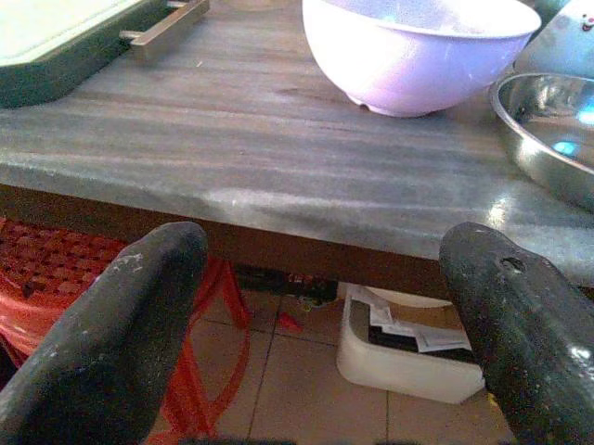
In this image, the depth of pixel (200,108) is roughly 24 centimetres.
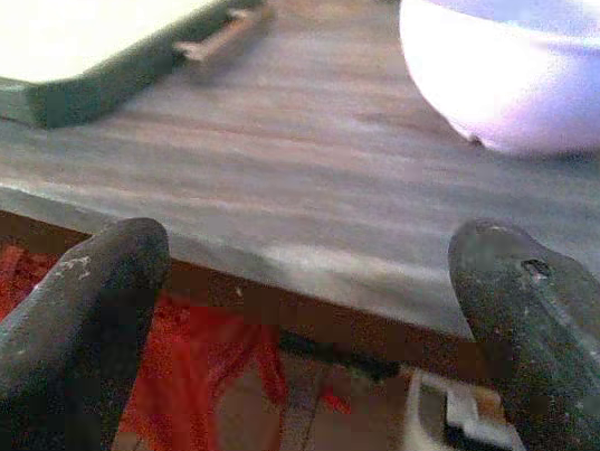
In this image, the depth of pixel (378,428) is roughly 84 centimetres.
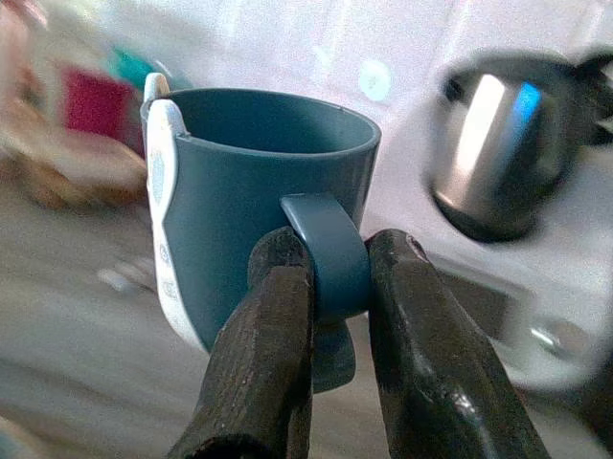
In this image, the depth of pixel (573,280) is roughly 39 centimetres.
